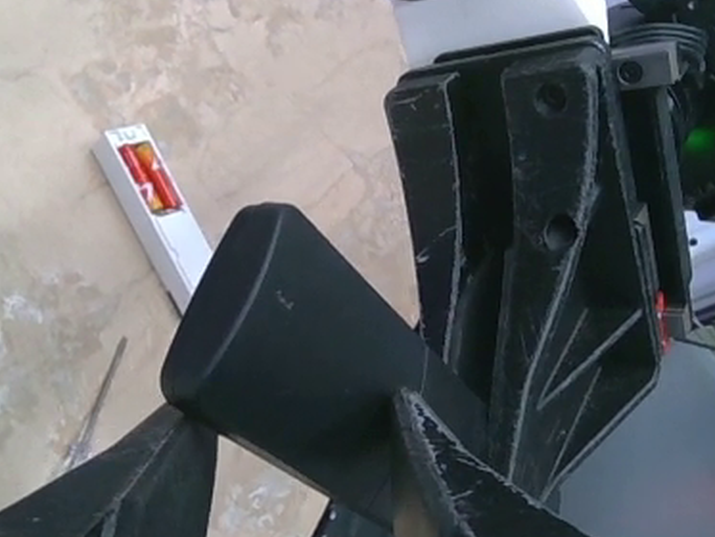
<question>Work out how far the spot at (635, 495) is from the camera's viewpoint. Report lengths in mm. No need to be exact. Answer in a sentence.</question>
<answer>Along the camera's viewing axis, the spot at (635, 495) is 689 millimeters out.</answer>
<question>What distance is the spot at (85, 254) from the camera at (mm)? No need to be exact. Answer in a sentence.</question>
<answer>From the lens, the spot at (85, 254) is about 419 millimeters away.</answer>
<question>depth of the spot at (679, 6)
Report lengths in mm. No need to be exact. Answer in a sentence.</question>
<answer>The camera sees the spot at (679, 6) at a depth of 241 millimeters.</answer>
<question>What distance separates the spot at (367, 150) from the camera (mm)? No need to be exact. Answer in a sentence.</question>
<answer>Relative to the camera, the spot at (367, 150) sits at a depth of 635 millimeters.</answer>
